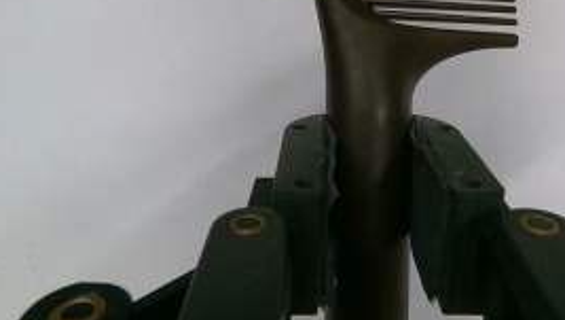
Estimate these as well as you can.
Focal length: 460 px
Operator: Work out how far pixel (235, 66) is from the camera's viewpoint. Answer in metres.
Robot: ~0.182 metres
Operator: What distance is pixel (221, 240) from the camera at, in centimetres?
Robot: ~7.0 centimetres
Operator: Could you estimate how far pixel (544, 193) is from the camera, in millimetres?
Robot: ~149 millimetres
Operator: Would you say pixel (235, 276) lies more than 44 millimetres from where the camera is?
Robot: yes
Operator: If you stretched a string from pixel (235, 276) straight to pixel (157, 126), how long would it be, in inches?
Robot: ~5.1 inches
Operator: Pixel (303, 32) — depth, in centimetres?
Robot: ~18.0 centimetres
